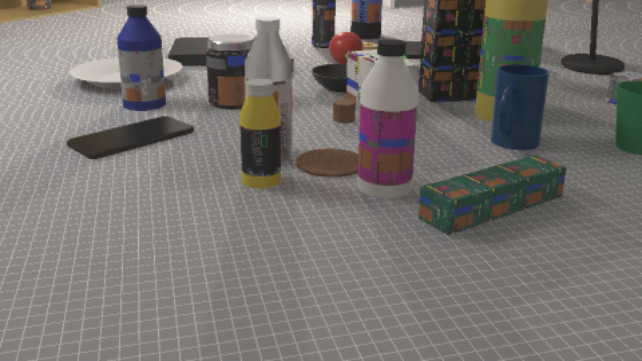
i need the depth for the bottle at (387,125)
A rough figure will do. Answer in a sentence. I'd estimate 68 cm.
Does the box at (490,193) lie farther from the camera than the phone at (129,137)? no
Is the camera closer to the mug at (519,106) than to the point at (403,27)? yes
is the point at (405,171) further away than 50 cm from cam yes
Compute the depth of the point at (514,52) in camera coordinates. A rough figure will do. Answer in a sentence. I'd estimate 91 cm.
